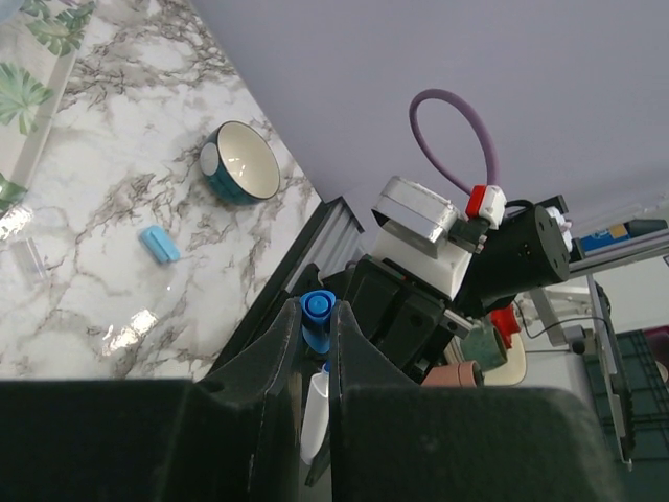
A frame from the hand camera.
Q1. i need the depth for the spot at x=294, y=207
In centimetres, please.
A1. around 71 cm

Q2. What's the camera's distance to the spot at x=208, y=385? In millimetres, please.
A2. around 72 mm

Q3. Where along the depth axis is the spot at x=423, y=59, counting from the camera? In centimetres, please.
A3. around 67 cm

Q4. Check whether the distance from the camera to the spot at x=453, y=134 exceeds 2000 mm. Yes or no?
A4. no

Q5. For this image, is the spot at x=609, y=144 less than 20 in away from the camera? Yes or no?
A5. no

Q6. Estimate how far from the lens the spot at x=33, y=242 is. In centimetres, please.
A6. around 36 cm

